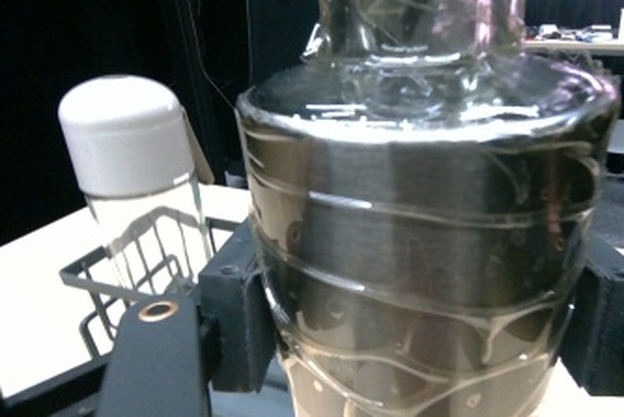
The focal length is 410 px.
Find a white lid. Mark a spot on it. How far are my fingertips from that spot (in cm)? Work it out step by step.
Where the fingertips would meet: pixel (403, 228), depth ~ 11.2 cm
White lid: pixel (120, 111), depth ~ 20.0 cm
Ahead = object depth - fingertip depth = 20.0 - 11.2 = 8.8 cm
Right of the fingertips ~ -13.3 cm
Down from the fingertips ~ -5.3 cm
Distance = sqrt(ahead**2 + right**2 + down**2) = sqrt(8.8**2 + (-13.3)**2 + (-5.3)**2) = 16.8 cm
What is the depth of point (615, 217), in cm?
178.4
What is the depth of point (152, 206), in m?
0.22
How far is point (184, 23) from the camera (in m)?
1.40
